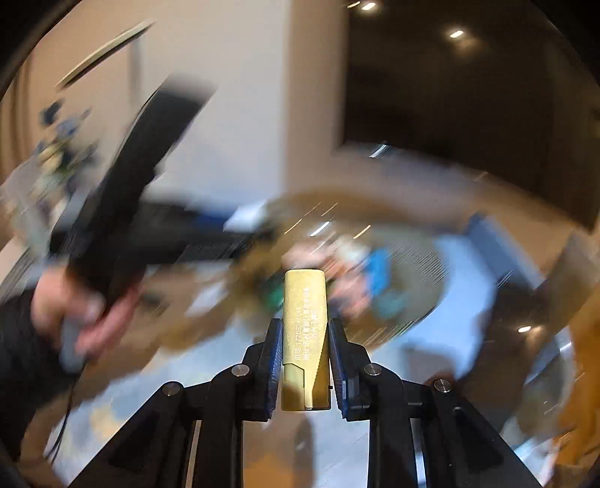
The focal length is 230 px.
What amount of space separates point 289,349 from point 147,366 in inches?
8.62

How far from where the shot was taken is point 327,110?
1.151ft

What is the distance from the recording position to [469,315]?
0.286 metres

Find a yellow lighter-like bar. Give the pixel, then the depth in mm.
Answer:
(305, 330), 113 mm

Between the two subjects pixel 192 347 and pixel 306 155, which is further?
pixel 306 155

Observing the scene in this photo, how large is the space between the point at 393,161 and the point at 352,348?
43.2 cm

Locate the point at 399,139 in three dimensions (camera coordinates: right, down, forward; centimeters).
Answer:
(14.5, -18.9, 28.8)

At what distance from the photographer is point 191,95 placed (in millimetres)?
92

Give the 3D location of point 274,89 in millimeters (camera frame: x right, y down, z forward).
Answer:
(-51, -317, 327)

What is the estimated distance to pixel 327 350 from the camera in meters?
0.107

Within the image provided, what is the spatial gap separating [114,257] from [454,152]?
0.438 meters

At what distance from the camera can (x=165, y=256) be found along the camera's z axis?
4.59 inches

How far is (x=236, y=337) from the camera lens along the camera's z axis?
9.92 inches

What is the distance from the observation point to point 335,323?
112 mm

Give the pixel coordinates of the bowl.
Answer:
[413, 300]

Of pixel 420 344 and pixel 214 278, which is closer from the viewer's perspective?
pixel 420 344

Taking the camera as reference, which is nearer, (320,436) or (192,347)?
(320,436)

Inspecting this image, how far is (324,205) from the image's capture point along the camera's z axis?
372 mm

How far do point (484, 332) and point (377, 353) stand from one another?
0.192 metres
